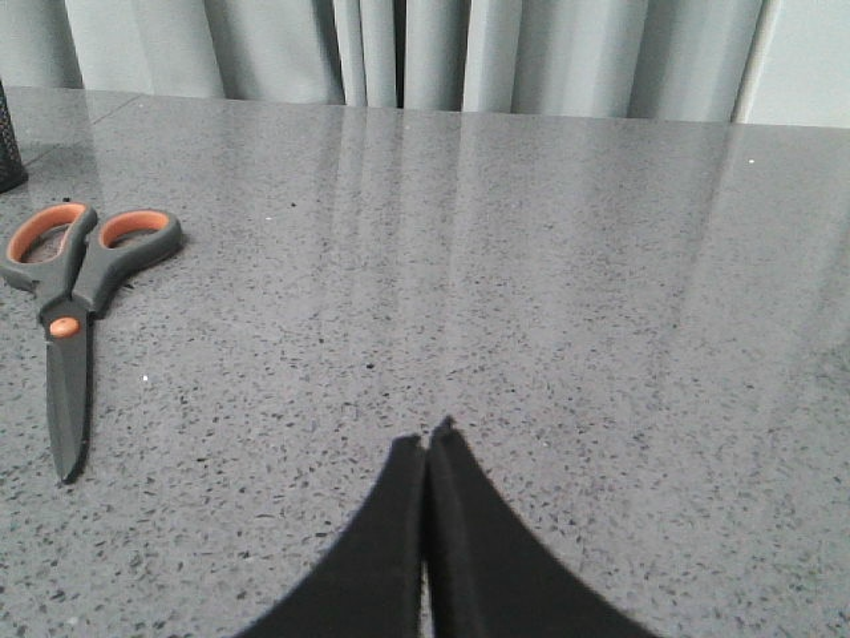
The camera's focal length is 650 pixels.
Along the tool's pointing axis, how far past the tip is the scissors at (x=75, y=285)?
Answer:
174 mm
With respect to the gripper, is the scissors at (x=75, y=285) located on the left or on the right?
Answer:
Left
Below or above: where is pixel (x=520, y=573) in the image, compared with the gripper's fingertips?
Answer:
Below
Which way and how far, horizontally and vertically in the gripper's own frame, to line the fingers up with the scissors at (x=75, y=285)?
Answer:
Left 152 mm / down 21 mm
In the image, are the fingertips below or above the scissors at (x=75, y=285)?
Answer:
Below
